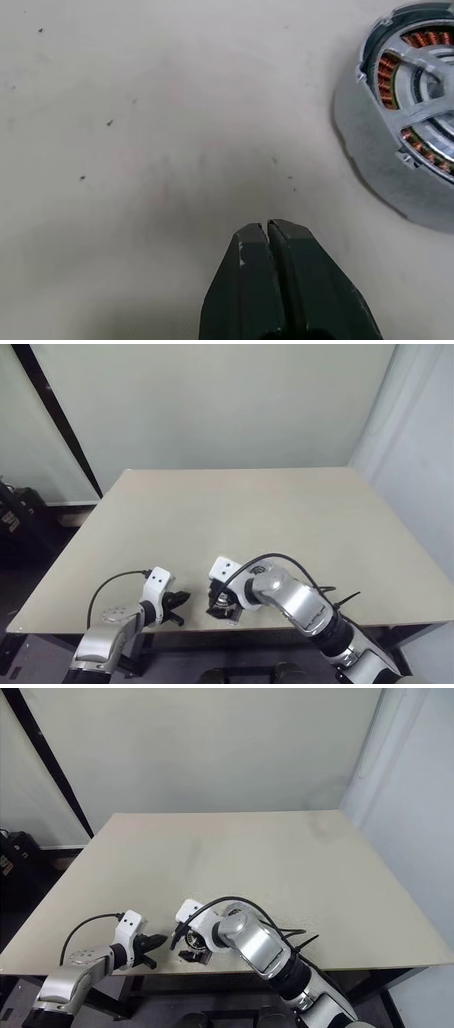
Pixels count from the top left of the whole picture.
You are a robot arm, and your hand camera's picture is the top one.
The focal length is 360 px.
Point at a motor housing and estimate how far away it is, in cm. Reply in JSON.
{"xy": [378, 173], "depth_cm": 12.4}
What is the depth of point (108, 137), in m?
0.124
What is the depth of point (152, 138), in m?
0.126
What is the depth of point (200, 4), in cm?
15.5
